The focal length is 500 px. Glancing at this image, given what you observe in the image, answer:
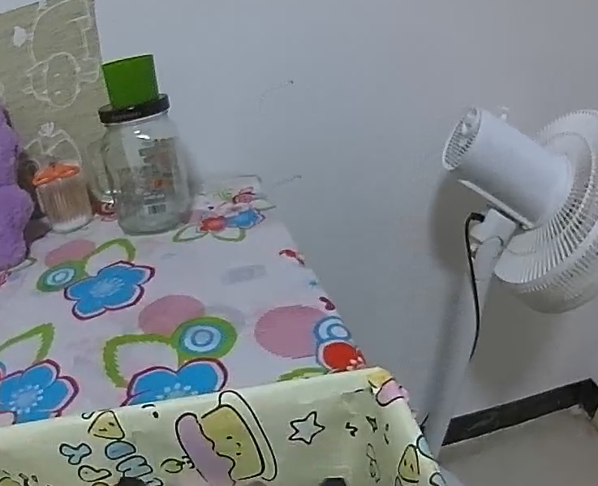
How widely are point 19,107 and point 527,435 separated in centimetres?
129.2

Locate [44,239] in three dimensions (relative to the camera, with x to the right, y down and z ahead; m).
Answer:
(-0.296, -0.015, 0.537)

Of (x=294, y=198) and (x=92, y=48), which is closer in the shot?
(x=92, y=48)

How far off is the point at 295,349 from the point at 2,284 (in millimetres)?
325

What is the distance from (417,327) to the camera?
88.2 cm

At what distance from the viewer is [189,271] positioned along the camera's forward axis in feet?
1.46

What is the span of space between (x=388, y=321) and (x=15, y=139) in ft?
2.13

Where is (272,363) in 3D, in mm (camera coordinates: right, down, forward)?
(-18, 81, 329)

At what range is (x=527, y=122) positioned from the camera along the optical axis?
757 millimetres

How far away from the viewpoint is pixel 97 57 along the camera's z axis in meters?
0.56

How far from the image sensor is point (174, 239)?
50.6 cm

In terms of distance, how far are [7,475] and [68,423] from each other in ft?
0.12

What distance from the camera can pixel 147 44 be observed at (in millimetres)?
569

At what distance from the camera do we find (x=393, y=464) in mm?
152

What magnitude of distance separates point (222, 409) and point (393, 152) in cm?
61.1

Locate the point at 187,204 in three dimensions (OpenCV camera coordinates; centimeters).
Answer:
(-12.0, -4.4, 53.7)

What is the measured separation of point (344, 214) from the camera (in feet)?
2.45

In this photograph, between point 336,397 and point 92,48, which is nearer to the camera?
point 336,397

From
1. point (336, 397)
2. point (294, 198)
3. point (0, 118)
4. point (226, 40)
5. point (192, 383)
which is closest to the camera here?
point (336, 397)

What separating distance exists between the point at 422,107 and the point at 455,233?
22.5cm

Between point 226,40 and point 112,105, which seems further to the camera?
point 226,40

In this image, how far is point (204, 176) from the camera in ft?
2.17

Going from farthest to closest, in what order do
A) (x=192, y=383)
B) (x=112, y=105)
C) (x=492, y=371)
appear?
(x=492, y=371)
(x=112, y=105)
(x=192, y=383)
